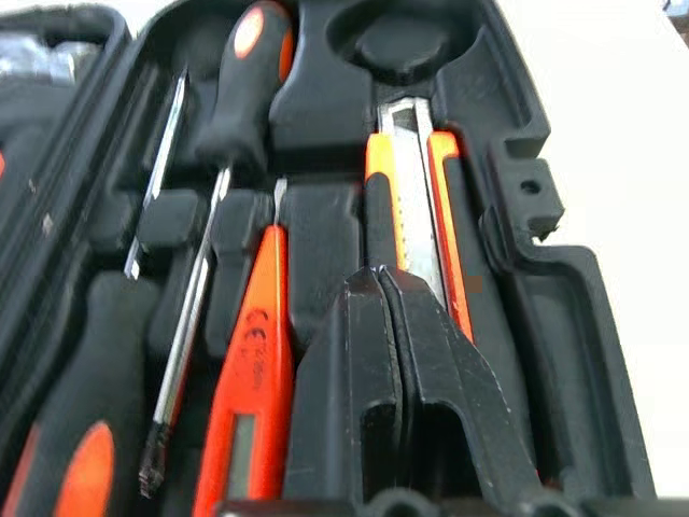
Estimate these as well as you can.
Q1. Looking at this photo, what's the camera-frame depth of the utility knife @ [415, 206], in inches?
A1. 5.1 inches or so.

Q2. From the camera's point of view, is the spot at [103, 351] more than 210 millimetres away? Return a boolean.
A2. False

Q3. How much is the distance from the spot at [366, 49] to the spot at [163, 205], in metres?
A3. The distance is about 0.104 metres.

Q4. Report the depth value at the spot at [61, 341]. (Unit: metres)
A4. Roughly 0.115 metres.

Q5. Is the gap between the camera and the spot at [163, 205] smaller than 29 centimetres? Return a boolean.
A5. True

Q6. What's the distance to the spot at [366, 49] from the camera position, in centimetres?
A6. The depth is 17.3 centimetres.

